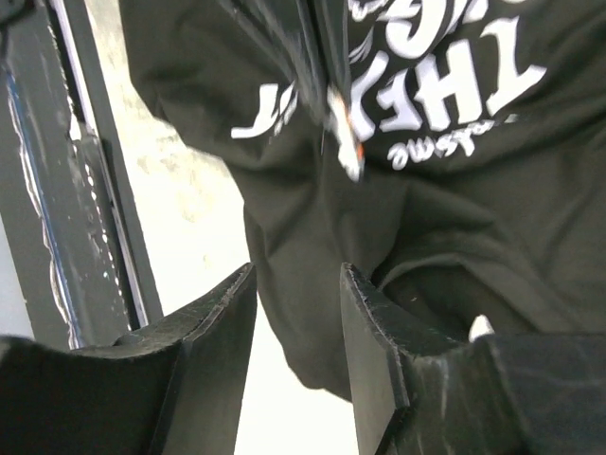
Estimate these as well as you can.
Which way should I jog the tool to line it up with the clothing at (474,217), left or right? right
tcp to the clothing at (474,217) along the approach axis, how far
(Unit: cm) 6
